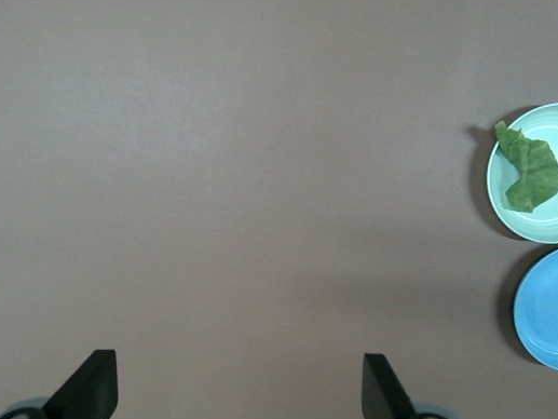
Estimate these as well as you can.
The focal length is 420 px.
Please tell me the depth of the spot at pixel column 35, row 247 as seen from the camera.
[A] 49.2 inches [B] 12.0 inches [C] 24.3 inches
[C]
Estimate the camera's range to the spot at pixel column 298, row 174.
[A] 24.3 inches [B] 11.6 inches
[A]
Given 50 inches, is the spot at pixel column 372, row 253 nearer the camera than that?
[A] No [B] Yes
[B]
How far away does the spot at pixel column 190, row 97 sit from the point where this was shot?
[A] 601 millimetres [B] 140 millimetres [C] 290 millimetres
[A]
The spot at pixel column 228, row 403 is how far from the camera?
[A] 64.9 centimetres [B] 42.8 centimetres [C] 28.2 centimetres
[A]
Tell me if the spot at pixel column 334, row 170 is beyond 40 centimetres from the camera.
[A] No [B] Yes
[B]
